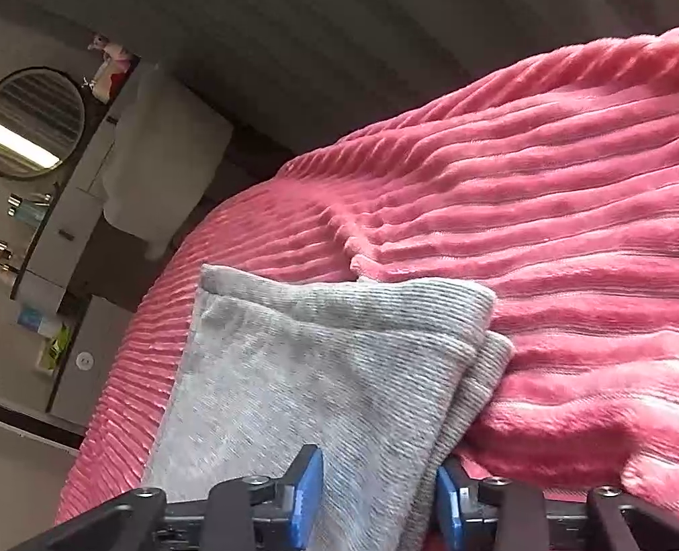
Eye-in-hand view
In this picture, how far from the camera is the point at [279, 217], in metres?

Roughly 0.392 metres from the viewpoint.

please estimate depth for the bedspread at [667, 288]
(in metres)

About 0.123 metres.

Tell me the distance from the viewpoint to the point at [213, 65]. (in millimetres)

The point at [213, 65] sits about 1348 millimetres away.

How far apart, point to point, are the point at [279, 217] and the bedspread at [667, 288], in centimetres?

Around 30.7 centimetres, point to point.

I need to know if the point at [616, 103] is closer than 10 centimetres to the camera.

No.

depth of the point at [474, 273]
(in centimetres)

I'd estimate 19.2 centimetres.

